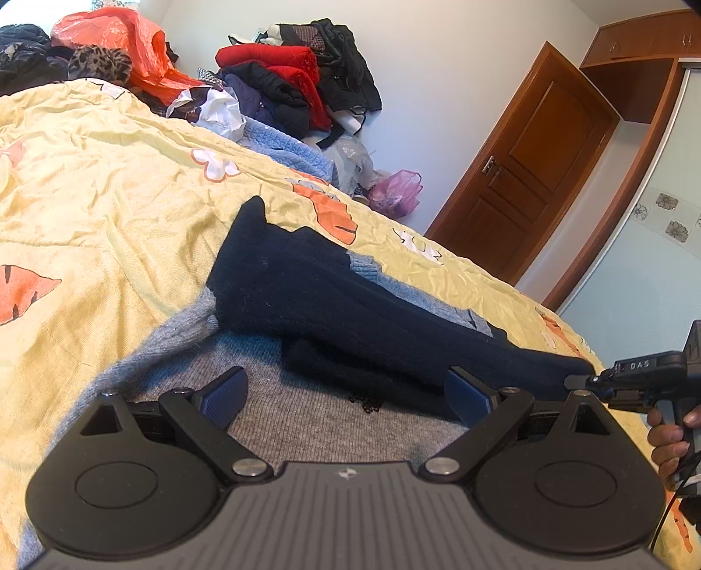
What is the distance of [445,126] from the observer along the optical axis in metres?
1.95

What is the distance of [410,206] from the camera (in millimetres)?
1978

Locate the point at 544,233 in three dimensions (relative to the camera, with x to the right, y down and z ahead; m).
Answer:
(1.571, -0.454, 2.223)

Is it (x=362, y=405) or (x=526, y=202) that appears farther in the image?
(x=526, y=202)

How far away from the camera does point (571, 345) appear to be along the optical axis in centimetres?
58.7

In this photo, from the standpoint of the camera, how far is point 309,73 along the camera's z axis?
4.255ft

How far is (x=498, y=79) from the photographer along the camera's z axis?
1751 millimetres

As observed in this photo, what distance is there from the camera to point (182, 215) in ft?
0.73

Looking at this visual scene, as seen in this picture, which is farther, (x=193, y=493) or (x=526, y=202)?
(x=526, y=202)

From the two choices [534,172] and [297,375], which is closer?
[297,375]

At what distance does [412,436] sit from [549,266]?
2.56 m

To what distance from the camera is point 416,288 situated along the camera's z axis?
35.2 centimetres

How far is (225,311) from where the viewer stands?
0.15m

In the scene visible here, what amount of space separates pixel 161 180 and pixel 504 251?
8.249 feet

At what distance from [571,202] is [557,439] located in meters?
2.78

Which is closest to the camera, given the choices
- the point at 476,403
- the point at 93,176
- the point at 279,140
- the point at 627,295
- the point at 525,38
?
the point at 476,403

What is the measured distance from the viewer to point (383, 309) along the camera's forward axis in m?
0.22

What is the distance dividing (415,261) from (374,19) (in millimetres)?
2121

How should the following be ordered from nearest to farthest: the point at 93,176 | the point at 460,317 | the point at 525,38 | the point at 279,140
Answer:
the point at 93,176, the point at 460,317, the point at 279,140, the point at 525,38

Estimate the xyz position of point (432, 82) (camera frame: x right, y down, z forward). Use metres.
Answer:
(0.573, -1.389, 1.810)

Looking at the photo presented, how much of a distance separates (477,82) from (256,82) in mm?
1506

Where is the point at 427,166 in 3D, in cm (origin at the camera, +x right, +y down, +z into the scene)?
(55.8, -85.8, 209.1)

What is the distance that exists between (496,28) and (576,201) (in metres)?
1.46
